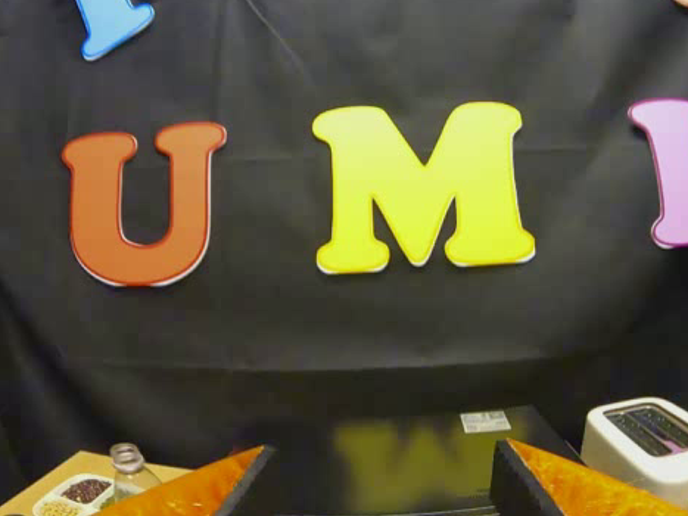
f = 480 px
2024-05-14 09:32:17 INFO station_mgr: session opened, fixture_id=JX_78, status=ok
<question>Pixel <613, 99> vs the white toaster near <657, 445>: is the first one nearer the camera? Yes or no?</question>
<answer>no</answer>
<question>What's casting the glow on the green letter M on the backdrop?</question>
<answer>The letter M on the backdrop is yellow, not green, and no particular light source for it is visible.</answer>
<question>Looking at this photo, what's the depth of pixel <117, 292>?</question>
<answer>70.9 cm</answer>
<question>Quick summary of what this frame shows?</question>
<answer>Colorful cutout letters, including an orange U and a yellow M, hang on a black cloth backdrop above a dark glossy box-like object, with a white toaster at right, a divided tray and clear bottle at lower left, and two orange-and-black gripper fingers at the bottom edge.</answer>
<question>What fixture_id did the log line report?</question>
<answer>The log line reports fixture_id JX_78.</answer>
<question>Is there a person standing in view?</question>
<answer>No, nobody is visible in the photo.</answer>
